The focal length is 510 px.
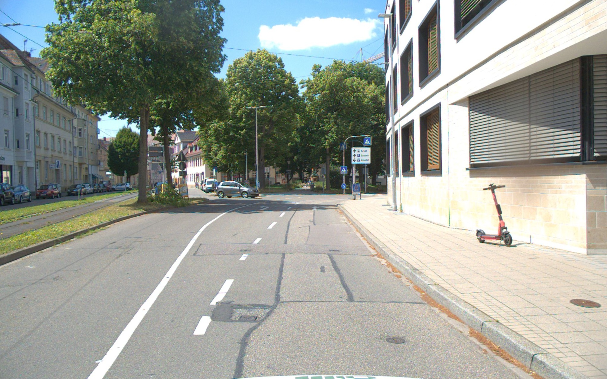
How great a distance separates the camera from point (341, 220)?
20.7 meters

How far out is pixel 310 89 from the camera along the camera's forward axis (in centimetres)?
6162

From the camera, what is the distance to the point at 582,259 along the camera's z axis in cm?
821

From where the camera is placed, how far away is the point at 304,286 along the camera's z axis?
24.5 feet

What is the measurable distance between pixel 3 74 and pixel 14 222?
37.5m

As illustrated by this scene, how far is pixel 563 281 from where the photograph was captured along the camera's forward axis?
6.77 m

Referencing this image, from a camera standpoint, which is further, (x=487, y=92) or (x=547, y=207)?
(x=487, y=92)

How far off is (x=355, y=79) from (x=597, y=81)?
180 feet

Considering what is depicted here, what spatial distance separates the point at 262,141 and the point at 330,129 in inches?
347

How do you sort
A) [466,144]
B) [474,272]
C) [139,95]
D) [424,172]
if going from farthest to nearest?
[139,95]
[424,172]
[466,144]
[474,272]

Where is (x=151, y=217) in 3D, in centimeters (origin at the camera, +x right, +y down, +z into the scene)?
(-678, 130, 2212)

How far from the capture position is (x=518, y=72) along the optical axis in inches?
411

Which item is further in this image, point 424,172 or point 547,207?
point 424,172

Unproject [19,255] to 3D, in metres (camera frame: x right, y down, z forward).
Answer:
(-6.23, 1.42, 11.02)

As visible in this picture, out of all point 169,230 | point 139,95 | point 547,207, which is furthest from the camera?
point 139,95

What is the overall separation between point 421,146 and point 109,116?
27.7m

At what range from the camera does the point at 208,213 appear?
2520cm

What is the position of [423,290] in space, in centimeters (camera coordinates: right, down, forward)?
(167, 144, 741)

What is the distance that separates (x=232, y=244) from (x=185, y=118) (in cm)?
3176

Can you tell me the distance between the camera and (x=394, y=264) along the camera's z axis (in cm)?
970

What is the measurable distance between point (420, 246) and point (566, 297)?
4.97 m

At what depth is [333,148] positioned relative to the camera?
66.8m

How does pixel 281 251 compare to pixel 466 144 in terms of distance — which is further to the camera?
pixel 466 144
